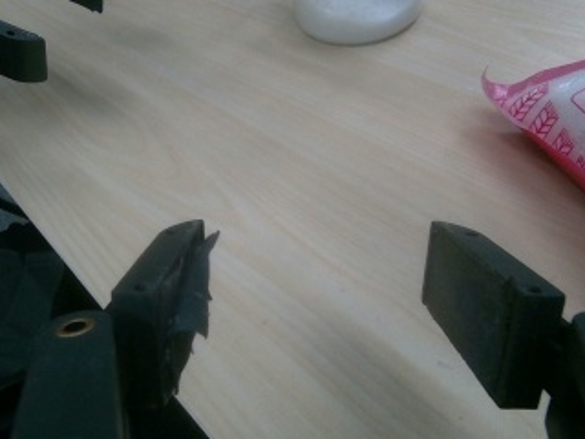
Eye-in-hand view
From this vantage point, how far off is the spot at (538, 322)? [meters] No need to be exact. 0.07 m
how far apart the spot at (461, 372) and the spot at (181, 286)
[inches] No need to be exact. 4 in
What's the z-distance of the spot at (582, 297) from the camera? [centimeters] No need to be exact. 14 cm
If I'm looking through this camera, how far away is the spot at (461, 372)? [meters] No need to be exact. 0.13 m
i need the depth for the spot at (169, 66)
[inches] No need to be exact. 10 in
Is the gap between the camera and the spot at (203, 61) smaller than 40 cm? yes
